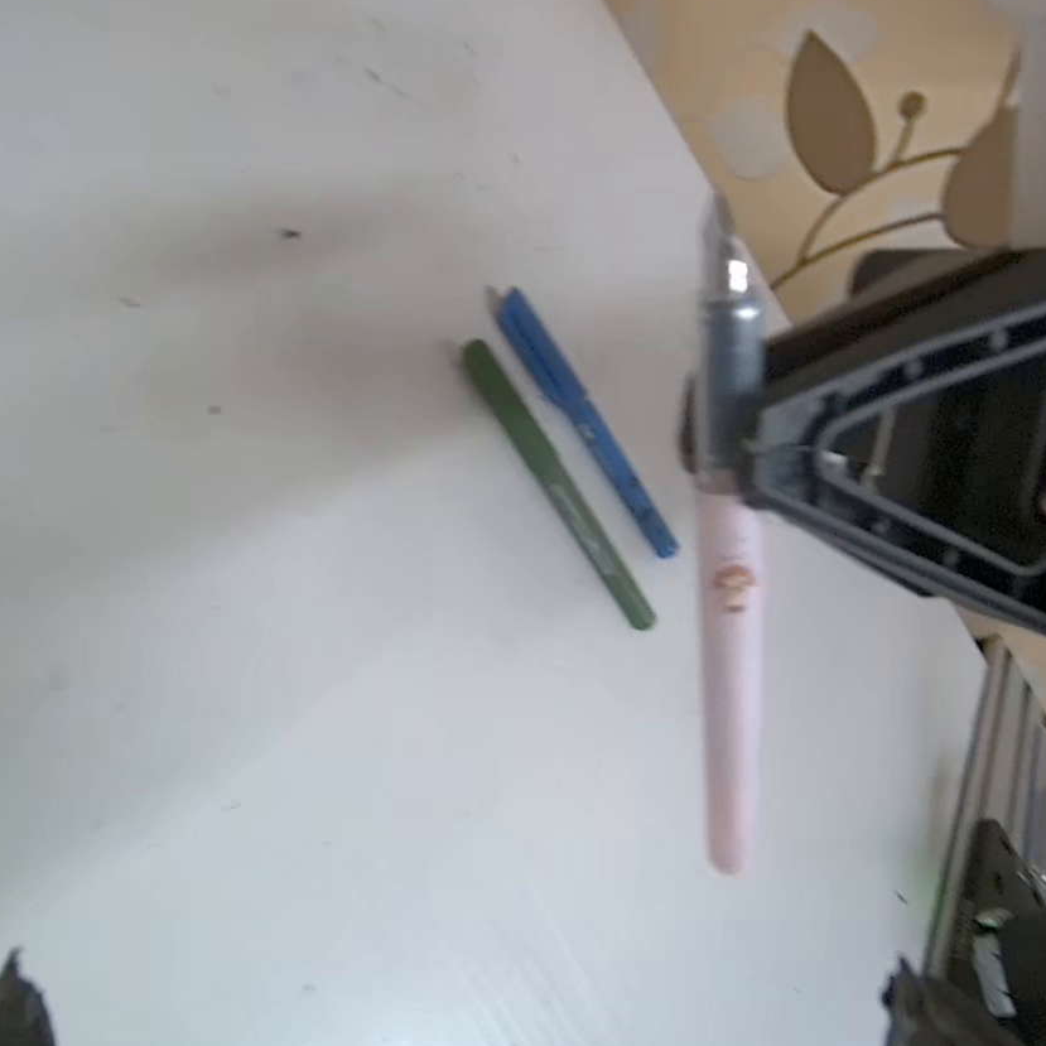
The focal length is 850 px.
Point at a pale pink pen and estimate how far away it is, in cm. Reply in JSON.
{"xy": [729, 380], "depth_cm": 13.3}
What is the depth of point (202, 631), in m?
0.237
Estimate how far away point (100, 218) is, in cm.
26.5
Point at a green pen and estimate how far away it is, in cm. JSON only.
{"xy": [486, 370], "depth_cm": 35.5}
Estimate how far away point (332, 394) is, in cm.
30.3
